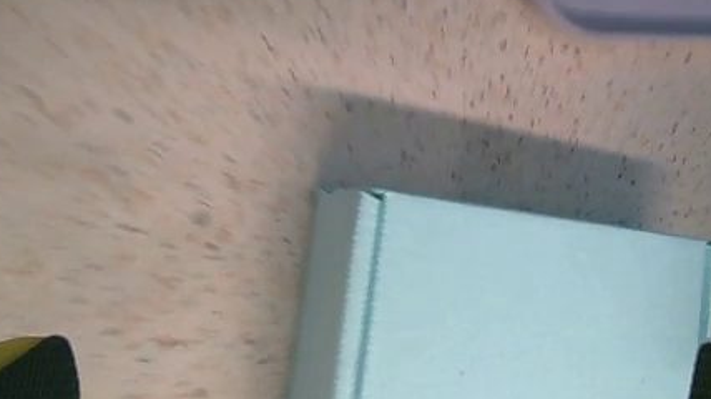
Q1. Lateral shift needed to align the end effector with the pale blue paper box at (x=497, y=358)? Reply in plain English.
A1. Roughly 36 mm right for the pale blue paper box at (x=497, y=358).

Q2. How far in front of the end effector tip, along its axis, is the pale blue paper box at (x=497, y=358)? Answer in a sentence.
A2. That'd be 80 mm.

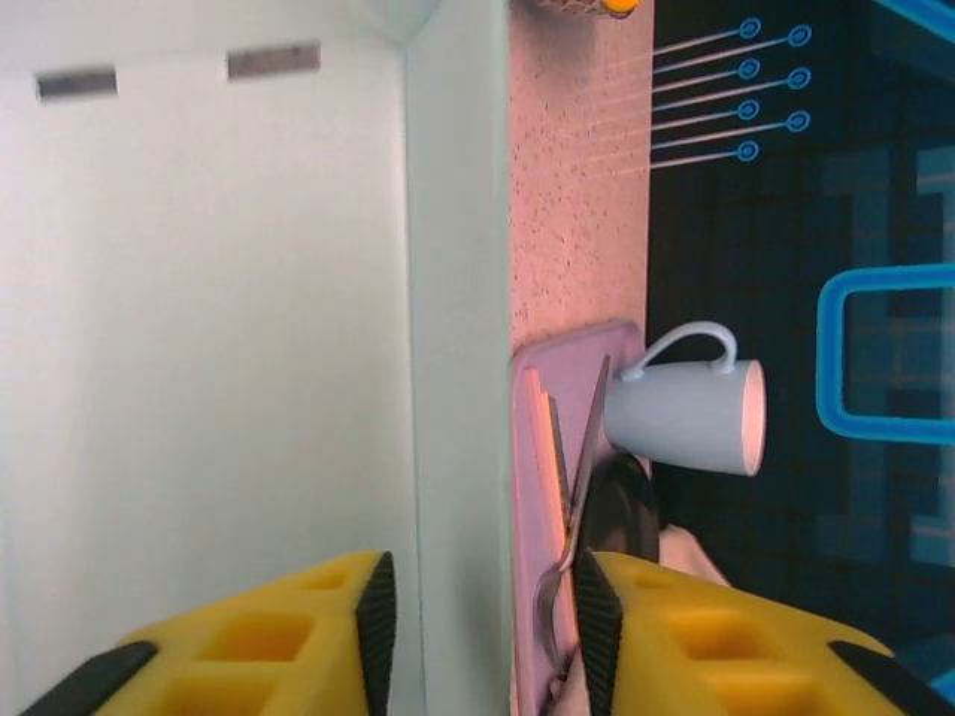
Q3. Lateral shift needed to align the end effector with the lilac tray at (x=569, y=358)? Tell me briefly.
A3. Roughly 58 mm right for the lilac tray.

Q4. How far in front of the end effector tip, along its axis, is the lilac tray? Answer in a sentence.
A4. That'd be 292 mm.

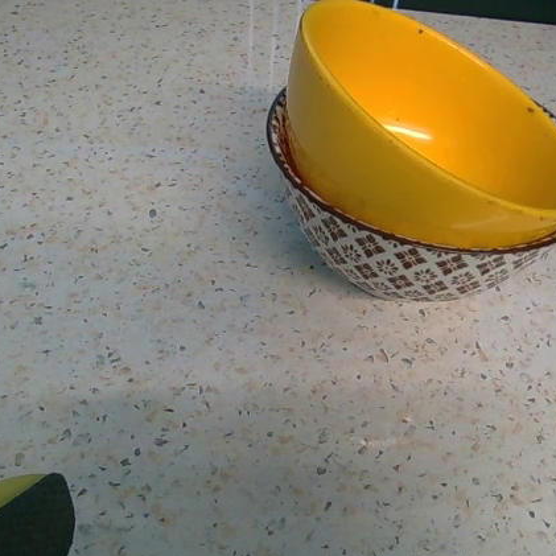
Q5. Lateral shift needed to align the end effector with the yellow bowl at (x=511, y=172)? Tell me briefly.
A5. Roughly 75 mm right for the yellow bowl at (x=511, y=172).

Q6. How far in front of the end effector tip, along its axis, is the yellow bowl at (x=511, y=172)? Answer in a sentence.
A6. That'd be 139 mm.

